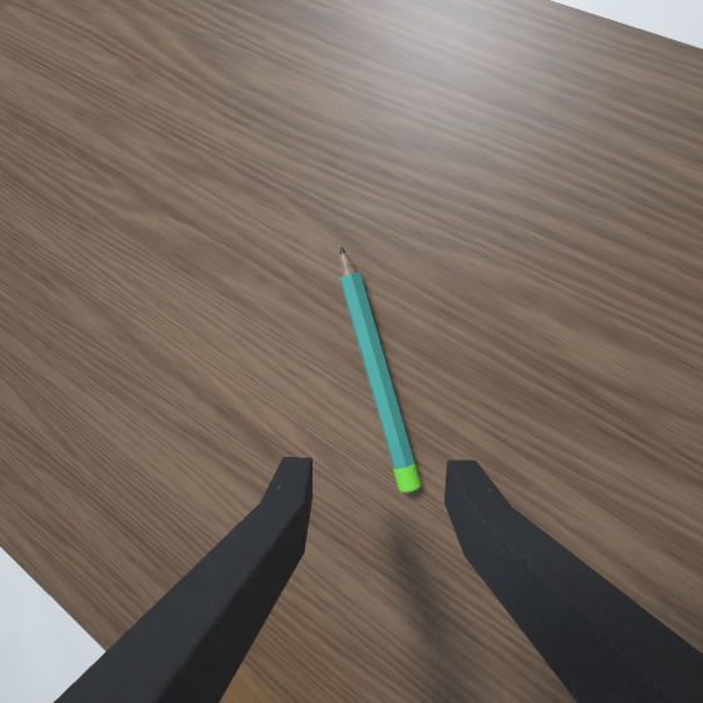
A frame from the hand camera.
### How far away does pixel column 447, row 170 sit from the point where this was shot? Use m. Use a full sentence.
In this image, the depth of pixel column 447, row 170 is roughly 0.171 m.

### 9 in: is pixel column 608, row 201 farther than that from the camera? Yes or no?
no

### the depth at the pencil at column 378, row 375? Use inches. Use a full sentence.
In this image, the depth of the pencil at column 378, row 375 is roughly 7.1 in.

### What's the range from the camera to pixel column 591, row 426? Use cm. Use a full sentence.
Relative to the camera, pixel column 591, row 426 sits at a depth of 16.3 cm.

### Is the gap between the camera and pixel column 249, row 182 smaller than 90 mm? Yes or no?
no

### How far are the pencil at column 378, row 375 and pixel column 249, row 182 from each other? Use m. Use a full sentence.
In the real scene, the pencil at column 378, row 375 and pixel column 249, row 182 are separated by 0.104 m, point to point.

